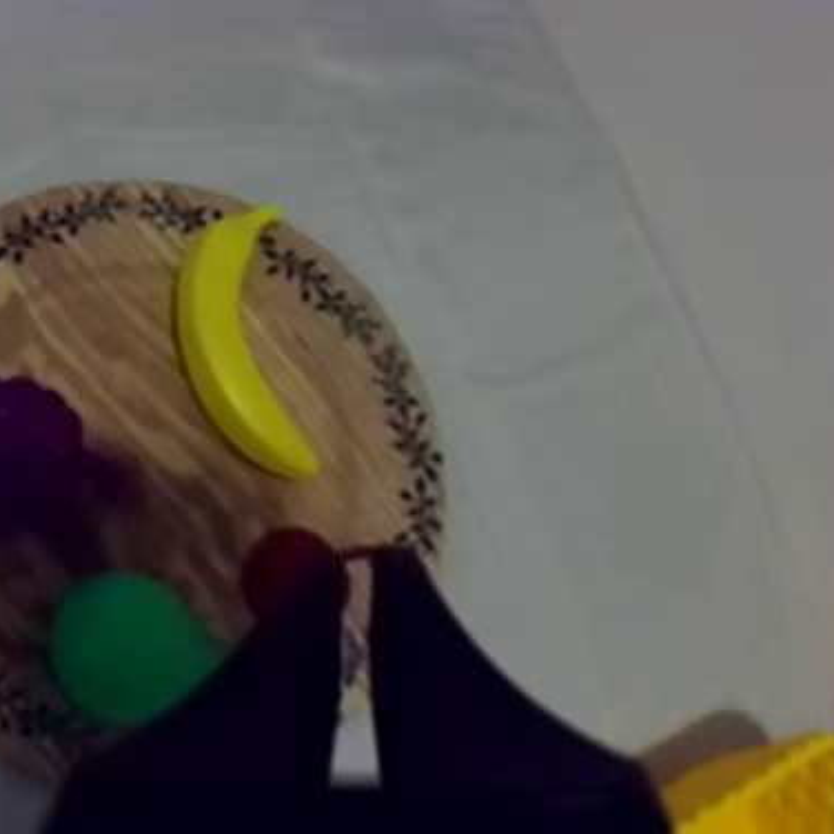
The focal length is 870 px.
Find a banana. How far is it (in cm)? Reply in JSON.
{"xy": [231, 344], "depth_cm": 40.2}
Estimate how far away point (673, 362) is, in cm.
56.1
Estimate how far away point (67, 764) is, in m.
0.34
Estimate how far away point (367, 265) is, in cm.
48.5
